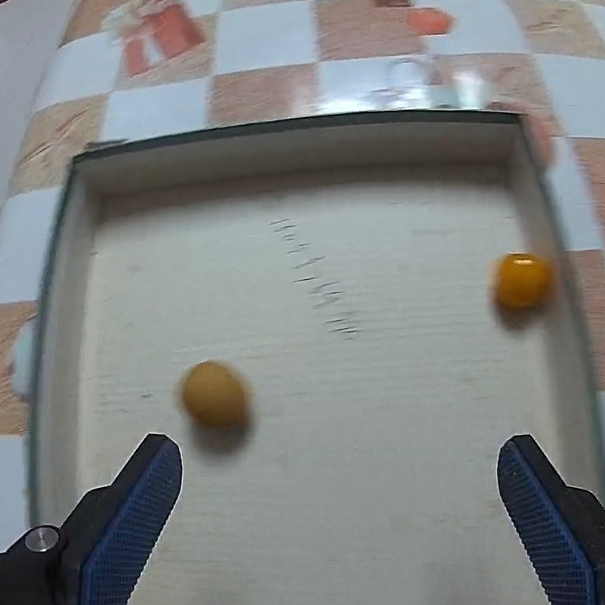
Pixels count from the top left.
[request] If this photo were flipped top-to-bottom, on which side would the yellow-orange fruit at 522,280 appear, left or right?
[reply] right
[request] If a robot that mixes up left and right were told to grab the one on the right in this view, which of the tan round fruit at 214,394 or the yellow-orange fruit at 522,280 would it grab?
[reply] the tan round fruit
